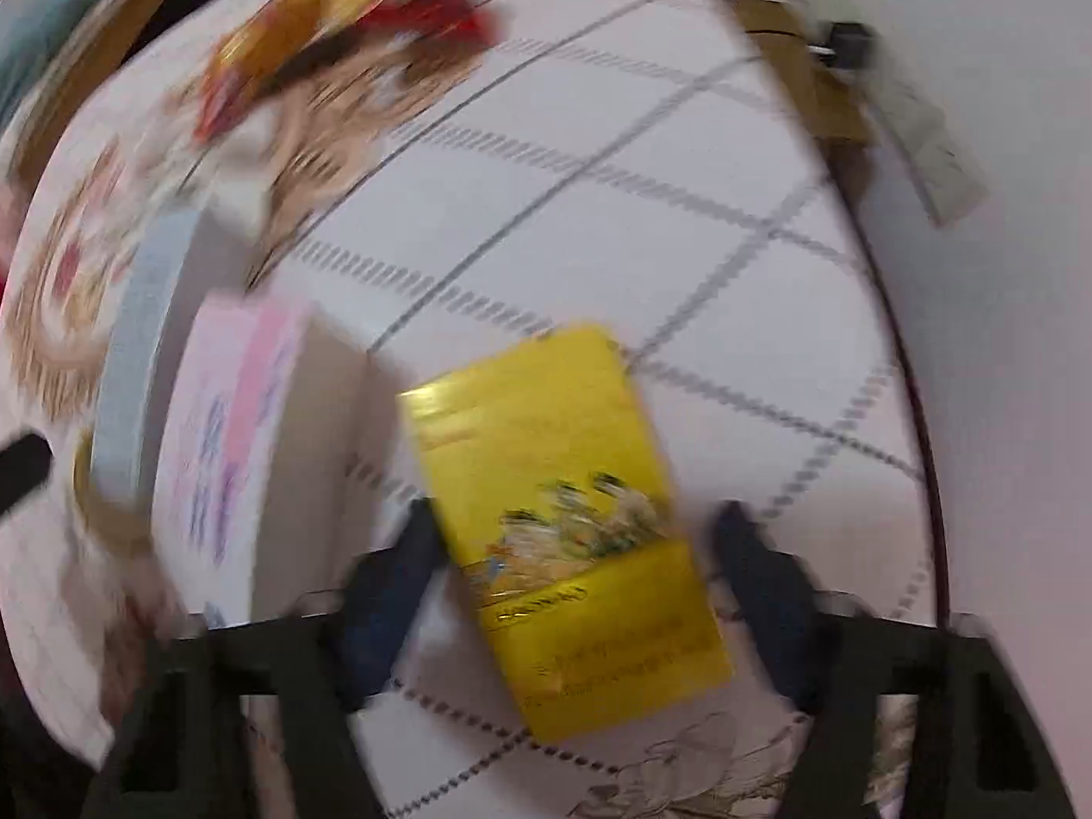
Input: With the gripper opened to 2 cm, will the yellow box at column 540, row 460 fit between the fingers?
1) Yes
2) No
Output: 2
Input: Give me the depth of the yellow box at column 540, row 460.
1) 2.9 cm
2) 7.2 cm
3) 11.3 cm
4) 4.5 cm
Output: 3
